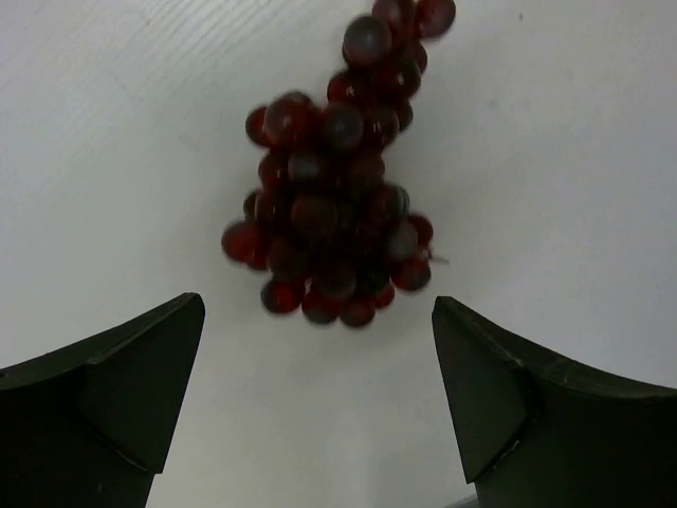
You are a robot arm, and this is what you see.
Estimate how far from the lens the point at x=337, y=55 is. Round it. Roughly 0.21 m.
which of the point at x=255, y=385 and the point at x=553, y=212 does the camera see from farther away The point at x=255, y=385 lies farther out.
Estimate the distance from the camera to the point at x=441, y=477. Round it. 0.37 m, roughly.
Would the point at x=108, y=264 be more than 0.5 m from the camera in this shot? no
